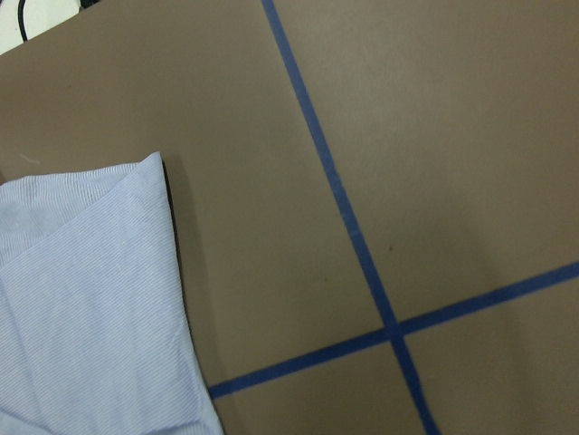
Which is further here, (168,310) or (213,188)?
(213,188)

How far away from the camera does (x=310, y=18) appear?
0.372 metres

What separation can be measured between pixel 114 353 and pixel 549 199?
0.357 metres

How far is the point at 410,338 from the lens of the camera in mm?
301

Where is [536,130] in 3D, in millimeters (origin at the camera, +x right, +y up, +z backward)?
(181, 63, -308)

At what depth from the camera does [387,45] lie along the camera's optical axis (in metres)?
0.349

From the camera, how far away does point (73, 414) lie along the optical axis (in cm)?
34.4

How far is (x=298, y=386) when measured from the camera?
0.312m

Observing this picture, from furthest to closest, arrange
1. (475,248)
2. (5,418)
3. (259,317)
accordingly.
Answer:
(5,418)
(259,317)
(475,248)

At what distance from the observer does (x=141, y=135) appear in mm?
390

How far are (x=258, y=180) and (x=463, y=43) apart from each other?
199 millimetres

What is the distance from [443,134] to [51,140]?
1.208 ft

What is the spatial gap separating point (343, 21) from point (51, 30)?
0.313m

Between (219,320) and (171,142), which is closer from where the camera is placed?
(219,320)

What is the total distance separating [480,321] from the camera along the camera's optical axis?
292 millimetres

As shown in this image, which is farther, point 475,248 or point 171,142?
point 171,142

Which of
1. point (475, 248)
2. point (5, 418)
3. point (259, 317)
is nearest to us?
point (475, 248)

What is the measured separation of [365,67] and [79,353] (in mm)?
342

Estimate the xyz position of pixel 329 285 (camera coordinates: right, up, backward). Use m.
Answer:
(0.030, -0.053, -0.322)

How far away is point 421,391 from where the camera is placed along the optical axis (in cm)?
29.2

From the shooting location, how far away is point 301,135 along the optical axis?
35.2 centimetres

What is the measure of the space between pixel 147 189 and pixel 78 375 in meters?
0.166

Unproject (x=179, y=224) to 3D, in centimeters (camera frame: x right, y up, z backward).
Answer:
(-9.6, -0.7, -36.2)
